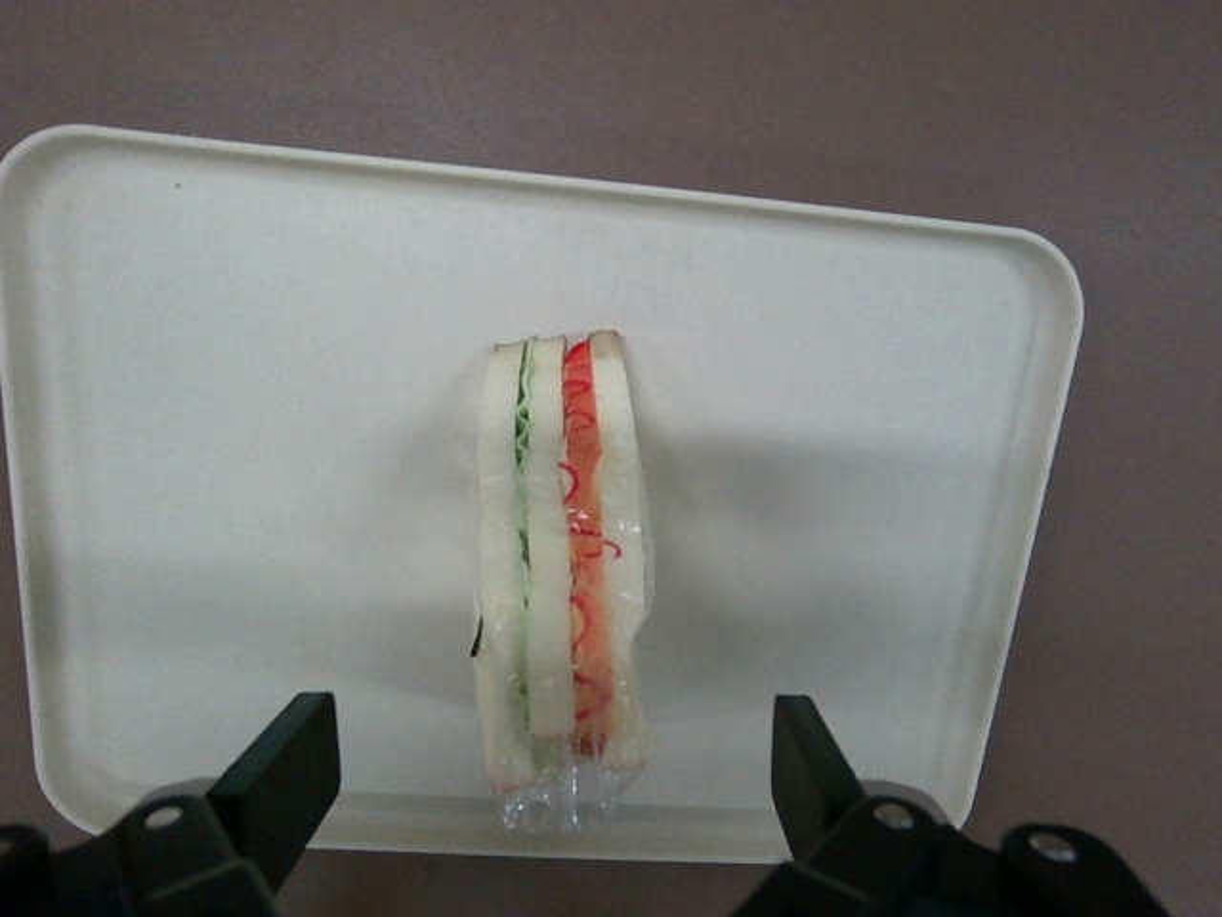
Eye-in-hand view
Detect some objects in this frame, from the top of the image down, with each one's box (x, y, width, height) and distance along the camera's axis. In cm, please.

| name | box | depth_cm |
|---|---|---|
| white tray | [0, 128, 1083, 734] | 26.7 |
| wrapped sandwich | [472, 331, 179, 496] | 20.8 |

